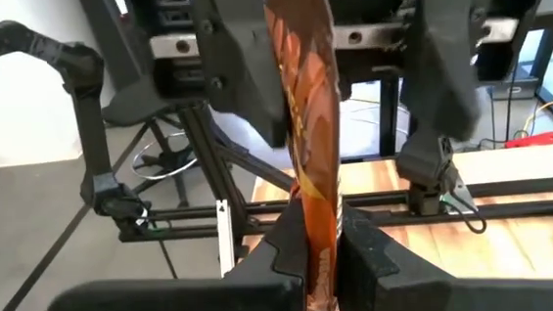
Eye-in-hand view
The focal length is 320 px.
Using depth, how far is point (162, 146) from point (77, 169)? Round it.
Answer:
3 feet or so.
What distance separates point (140, 250) from point (408, 245)? Round it.
Answer:
I'd say 5 feet.
Tell me the distance from the viewpoint to point (77, 169). Round it.
Answer:
Estimated at 8 feet.
Can you tell how far point (408, 245) is from the camera? Round it.
Answer:
Maybe 2 feet.
